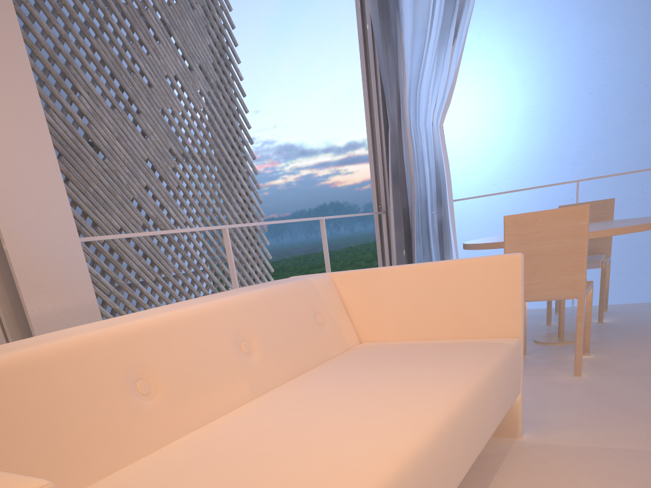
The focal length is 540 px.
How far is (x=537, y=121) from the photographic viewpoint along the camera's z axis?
8289 millimetres

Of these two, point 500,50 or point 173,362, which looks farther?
point 500,50

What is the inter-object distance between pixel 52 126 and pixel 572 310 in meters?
2.71

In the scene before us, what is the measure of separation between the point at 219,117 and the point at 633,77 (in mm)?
5521

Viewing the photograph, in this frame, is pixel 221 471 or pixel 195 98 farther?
pixel 195 98

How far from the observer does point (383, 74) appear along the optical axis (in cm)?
246

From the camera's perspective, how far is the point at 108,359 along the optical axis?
2.15ft

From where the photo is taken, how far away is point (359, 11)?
2659 millimetres

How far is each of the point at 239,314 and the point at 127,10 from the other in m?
3.48

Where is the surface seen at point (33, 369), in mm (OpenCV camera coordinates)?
(-315, 127, 575)

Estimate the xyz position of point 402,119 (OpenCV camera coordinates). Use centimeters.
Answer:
(32, -47, 261)

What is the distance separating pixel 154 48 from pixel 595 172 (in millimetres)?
5994

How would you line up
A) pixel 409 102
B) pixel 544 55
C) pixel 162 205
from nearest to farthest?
pixel 409 102 → pixel 162 205 → pixel 544 55

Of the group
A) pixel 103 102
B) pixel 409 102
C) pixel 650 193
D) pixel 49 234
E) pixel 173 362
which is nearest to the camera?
pixel 173 362

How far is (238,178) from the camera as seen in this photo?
4.85m

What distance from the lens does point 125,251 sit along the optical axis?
11.4 feet

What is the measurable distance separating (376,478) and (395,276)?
2.22ft

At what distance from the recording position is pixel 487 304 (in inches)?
40.9

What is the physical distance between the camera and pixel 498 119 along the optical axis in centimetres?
853

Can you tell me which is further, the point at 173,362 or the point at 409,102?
the point at 409,102

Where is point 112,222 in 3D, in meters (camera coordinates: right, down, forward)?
(-1.24, -0.11, 3.42)

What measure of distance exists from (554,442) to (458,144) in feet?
26.7

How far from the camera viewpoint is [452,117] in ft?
29.0
